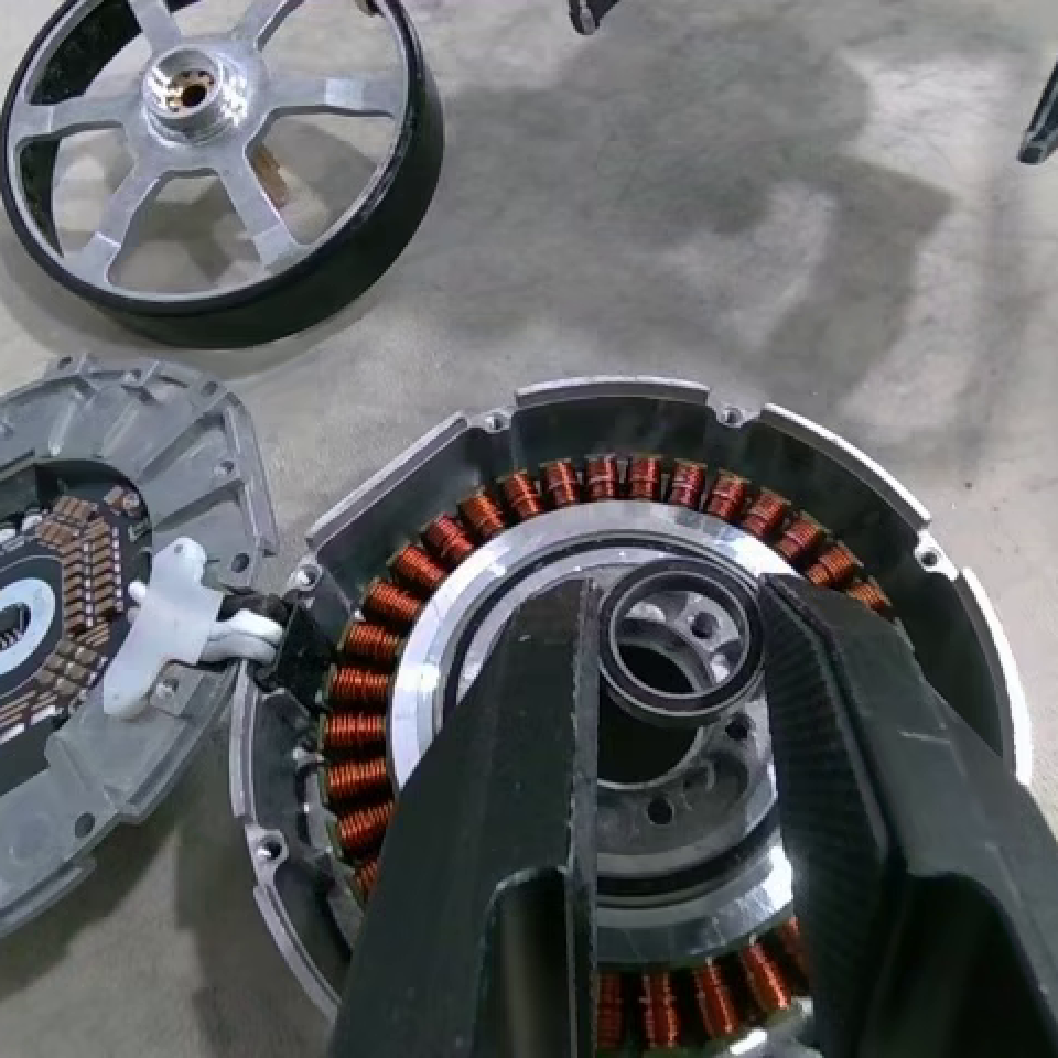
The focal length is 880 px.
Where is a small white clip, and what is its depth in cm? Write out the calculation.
Position in the image: (181, 629)
Edges: (108, 714), (223, 598)
Size in pixels = √((223 - 108)² + (714 - 598)²) = 163 px
True size ≈ 1.9 cm
Distance from the camera = focal length × true size / size in pixels = 880 × 1.9 / 163 = 10.3 cm
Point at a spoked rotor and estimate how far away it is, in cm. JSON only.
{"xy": [225, 168], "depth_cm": 15.7}
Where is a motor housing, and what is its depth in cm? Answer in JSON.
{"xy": [860, 494], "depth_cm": 12.2}
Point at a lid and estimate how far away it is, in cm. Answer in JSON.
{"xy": [23, 594], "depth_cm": 13.0}
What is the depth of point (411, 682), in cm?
11.3
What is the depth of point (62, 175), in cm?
19.2
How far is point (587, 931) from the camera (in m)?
0.06
